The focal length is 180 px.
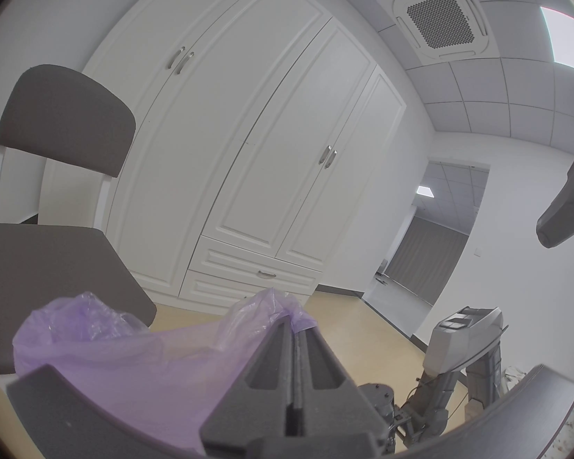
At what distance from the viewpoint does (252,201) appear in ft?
2.639

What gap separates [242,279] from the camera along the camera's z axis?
915 millimetres

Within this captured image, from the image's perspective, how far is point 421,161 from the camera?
212.4 centimetres

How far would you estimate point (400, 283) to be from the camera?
594.4 centimetres

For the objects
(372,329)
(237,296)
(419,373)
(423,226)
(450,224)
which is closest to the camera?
(237,296)

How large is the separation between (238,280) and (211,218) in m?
0.360

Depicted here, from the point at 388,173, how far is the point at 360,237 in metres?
0.829

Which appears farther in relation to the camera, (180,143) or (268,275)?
(268,275)

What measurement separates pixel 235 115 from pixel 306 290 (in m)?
1.061

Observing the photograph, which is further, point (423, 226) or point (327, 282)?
point (423, 226)

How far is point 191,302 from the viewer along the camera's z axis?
2.804 feet

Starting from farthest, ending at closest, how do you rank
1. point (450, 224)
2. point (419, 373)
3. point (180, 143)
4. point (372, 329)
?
1. point (450, 224)
2. point (372, 329)
3. point (419, 373)
4. point (180, 143)

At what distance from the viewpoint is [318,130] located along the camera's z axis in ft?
2.651

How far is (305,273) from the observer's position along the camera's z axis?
1.092 metres

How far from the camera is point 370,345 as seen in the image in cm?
133.9

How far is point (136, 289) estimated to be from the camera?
0.996 feet

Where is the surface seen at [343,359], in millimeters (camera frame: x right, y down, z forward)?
(379, 887, 1023)

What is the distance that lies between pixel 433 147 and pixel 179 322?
3.549 meters

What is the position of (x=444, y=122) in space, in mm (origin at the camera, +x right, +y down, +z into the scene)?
(2297, -1578, 1830)

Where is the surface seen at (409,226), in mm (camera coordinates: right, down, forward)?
(4928, -120, 6346)

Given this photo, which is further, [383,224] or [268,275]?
[383,224]

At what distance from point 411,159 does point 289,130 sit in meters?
2.128

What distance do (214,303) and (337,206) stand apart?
2.886 feet
